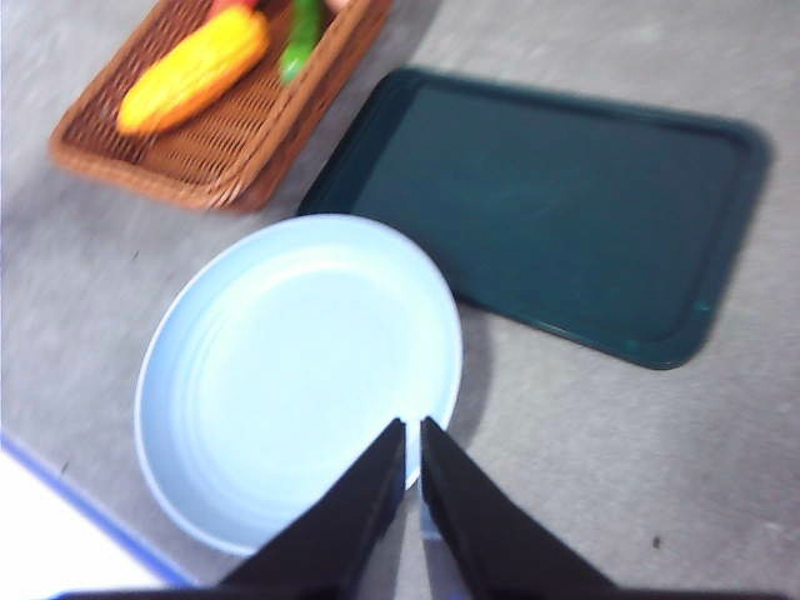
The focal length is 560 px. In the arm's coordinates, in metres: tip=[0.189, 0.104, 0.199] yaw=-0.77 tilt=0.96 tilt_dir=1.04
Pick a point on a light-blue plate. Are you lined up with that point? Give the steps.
Light-blue plate: at (315, 334)
Spot straight below the gripper: (527, 548)
Error right in the image ≈ -0.118 m
Error up in the image ≈ 0.126 m
Image right, in the arm's axes = (cos(yaw), sin(yaw)) = (cos(-0.77), sin(-0.77)) = (0.718, -0.696)
Image up, in the arm's axes = (-sin(yaw), cos(yaw)) = (0.696, 0.718)
Move = error right × image right + error up × image up = -0.118 × (0.718, -0.696) + 0.126 × (0.696, 0.718) = (0.003, 0.173) m
Goal = tip + move = (0.189, 0.104) + (0.003, 0.173) = (0.192, 0.277) m
Distance to move = √(0.003² + 0.173²) = 0.173 m
Lined up (within 0.02 m)? 0.173 ≥ 0.02, so no
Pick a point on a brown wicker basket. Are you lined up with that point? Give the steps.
Brown wicker basket: at (218, 153)
Spot straight below the gripper: (527, 548)
Error right in the image ≈ -0.208 m
Error up in the image ≈ 0.290 m
Image right, in the arm's axes = (cos(yaw), sin(yaw)) = (cos(-0.77), sin(-0.77)) = (0.718, -0.696)
Image up, in the arm's axes = (-sin(yaw), cos(yaw)) = (0.696, 0.718)
Move = error right × image right + error up × image up = -0.208 × (0.718, -0.696) + 0.290 × (0.696, 0.718) = (0.052, 0.353) m
Goal = tip + move = (0.189, 0.104) + (0.052, 0.353) = (0.241, 0.457) m
Distance to move = √(0.052² + 0.353²) = 0.357 m
Lined up (within 0.02 m)? 0.357 ≥ 0.02, so no
